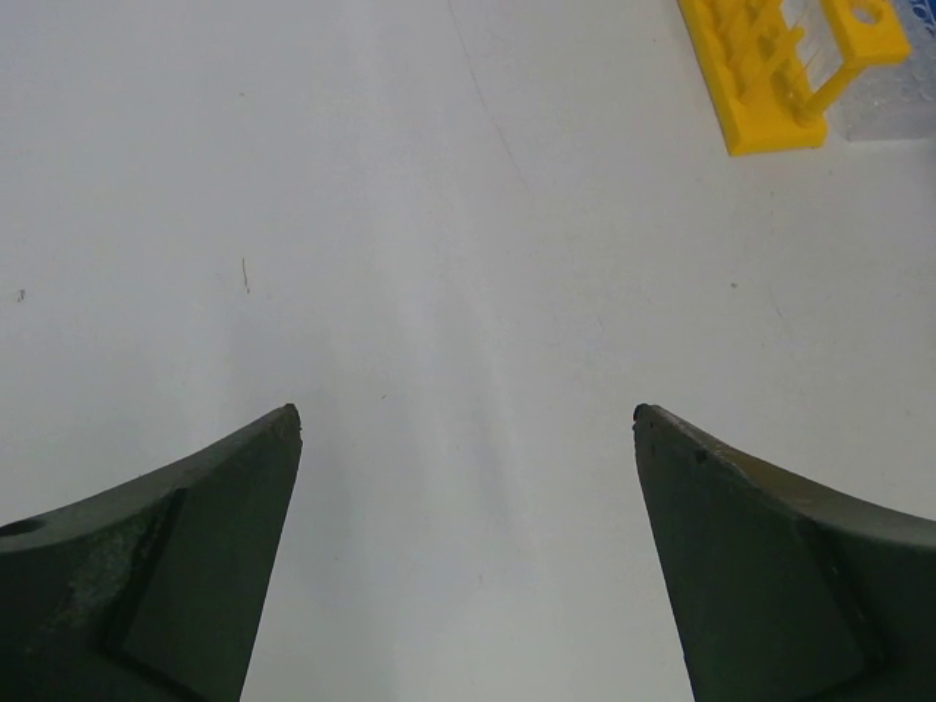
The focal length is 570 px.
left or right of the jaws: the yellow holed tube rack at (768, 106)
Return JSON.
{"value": "right"}
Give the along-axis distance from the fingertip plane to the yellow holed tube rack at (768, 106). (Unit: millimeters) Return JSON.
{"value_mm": 339}
